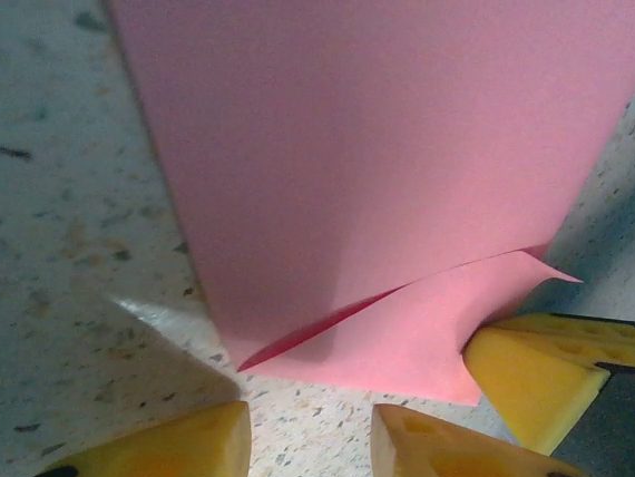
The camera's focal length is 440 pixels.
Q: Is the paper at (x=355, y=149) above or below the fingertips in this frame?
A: above
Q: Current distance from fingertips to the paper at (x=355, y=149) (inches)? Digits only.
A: 2.3
